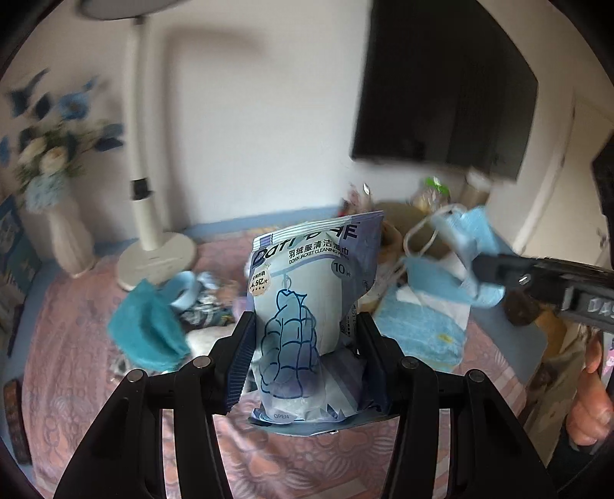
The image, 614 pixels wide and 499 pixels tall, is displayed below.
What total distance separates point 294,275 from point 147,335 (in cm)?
22.1

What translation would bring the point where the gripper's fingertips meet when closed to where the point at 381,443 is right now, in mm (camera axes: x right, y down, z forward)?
(82, 165, 54)

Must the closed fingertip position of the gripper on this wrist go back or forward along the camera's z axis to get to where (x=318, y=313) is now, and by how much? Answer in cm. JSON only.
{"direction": "back", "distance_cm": 3.5}

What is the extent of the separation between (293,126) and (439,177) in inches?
20.52

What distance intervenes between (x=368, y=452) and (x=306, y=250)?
22.7cm

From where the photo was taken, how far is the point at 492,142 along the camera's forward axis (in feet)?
1.606

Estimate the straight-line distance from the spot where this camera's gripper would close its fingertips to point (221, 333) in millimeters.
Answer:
163

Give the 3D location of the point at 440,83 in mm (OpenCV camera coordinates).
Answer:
(278, -355, 327)

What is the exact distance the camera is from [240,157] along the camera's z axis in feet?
1.348

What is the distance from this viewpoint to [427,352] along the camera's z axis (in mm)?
243

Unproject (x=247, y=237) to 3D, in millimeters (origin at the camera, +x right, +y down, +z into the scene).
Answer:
(-107, -37, 433)

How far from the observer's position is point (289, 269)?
0.112 m

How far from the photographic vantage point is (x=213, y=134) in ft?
1.185

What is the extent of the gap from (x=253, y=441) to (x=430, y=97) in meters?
0.613

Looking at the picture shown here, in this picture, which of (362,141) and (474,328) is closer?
(474,328)

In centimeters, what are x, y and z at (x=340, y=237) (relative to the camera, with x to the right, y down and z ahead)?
(1.7, -0.9, 11.3)

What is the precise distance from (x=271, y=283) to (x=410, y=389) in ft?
0.259

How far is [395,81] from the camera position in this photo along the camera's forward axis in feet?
1.009

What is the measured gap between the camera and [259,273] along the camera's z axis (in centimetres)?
12.3

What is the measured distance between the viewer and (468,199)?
1.356 feet

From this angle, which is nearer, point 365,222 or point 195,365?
point 195,365

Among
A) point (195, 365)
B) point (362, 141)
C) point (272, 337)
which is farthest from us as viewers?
point (362, 141)

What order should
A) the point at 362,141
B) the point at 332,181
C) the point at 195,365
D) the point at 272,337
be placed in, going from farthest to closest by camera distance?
the point at 332,181
the point at 362,141
the point at 272,337
the point at 195,365

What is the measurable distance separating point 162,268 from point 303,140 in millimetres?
352

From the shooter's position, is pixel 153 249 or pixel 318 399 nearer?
pixel 318 399

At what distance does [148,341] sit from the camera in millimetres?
212

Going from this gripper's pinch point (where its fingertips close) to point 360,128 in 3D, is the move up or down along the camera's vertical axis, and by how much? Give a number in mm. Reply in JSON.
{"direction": "up", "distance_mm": 256}
